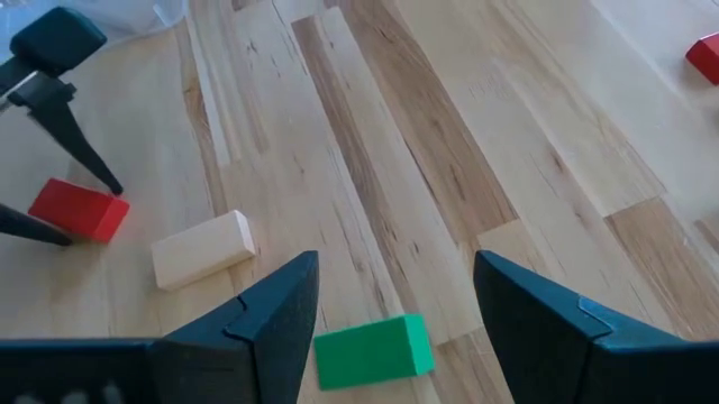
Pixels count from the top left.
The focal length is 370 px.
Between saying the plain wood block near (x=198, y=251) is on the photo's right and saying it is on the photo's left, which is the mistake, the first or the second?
The first
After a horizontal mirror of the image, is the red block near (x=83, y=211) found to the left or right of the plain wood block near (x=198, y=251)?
Right
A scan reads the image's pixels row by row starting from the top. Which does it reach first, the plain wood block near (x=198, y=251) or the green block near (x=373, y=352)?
The plain wood block
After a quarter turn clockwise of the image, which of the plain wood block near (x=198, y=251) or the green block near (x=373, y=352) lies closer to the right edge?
The plain wood block
